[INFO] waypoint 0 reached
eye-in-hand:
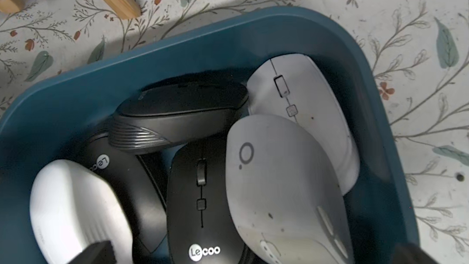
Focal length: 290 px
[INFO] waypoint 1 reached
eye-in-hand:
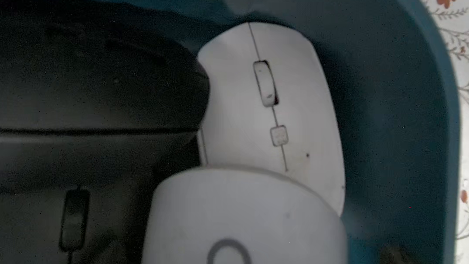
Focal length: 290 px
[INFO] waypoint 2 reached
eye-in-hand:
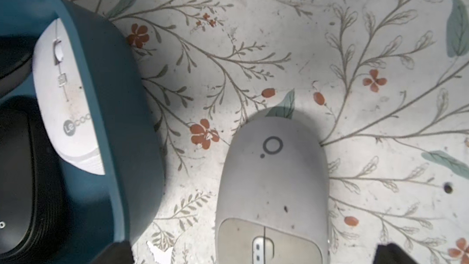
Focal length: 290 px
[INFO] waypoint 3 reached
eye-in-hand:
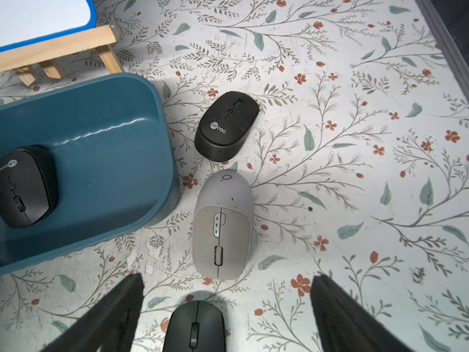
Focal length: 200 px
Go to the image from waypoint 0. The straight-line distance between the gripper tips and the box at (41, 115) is 19cm.
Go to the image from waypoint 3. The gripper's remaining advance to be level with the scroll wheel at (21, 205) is 12cm.
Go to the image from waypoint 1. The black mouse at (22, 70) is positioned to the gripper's left.
